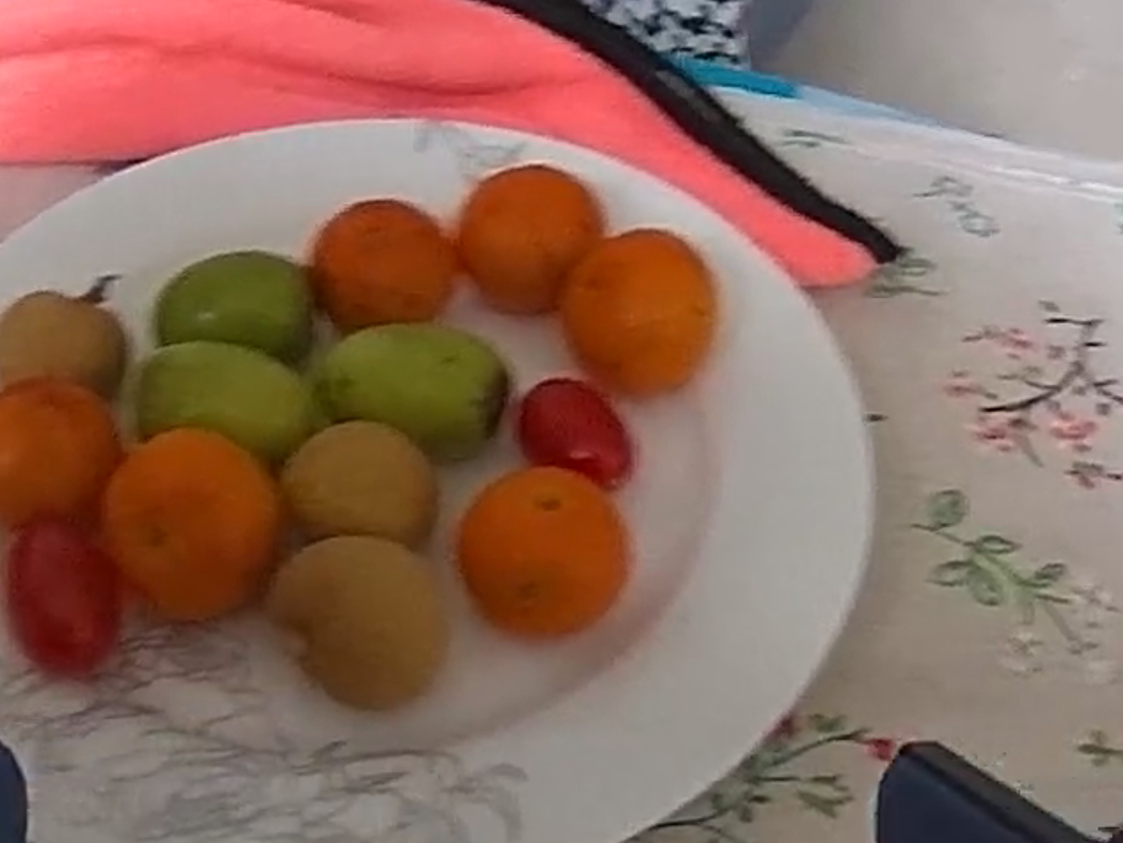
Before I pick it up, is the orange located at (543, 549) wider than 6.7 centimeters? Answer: no
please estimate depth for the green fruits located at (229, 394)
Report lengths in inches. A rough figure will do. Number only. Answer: 10
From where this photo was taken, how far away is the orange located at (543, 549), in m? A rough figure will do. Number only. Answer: 0.22
